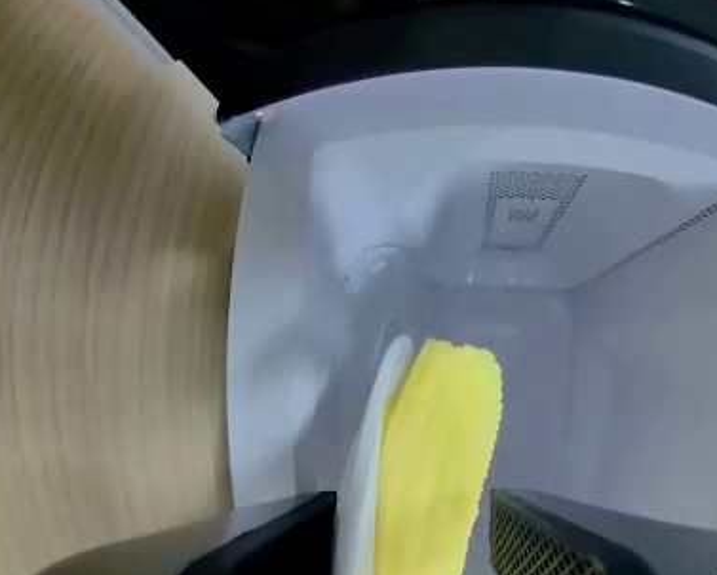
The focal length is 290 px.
The camera is separated from pixel 546,404 by 9.3 inches.
The vector from pixel 546,404 to pixel 229,389 has a length of 11.4 inches.
In camera coordinates, pixel 404,141 has a depth of 3.5 inches.
Pixel 442,151 lies at roughly 3.5 inches from the camera.
The camera's distance to pixel 229,389 comes out to 3.5 inches.
Relative to the camera, pixel 168,278 sits at a depth of 3.5 inches.
The estimated distance from pixel 442,151 to pixel 556,174 is 3.3 inches.
